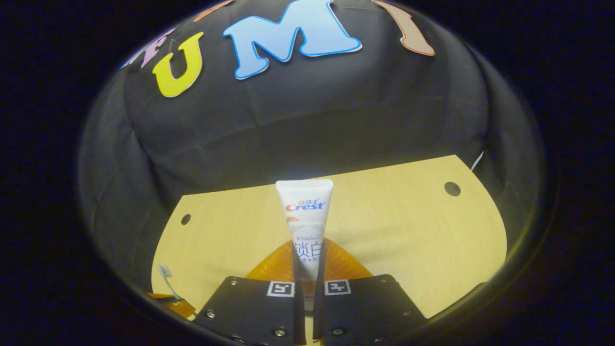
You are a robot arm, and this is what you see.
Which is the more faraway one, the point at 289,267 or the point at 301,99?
the point at 301,99
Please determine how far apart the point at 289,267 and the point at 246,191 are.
44.0 centimeters
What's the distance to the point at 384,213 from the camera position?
32.0 centimeters
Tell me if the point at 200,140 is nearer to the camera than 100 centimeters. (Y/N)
Y
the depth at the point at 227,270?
26.1 centimeters
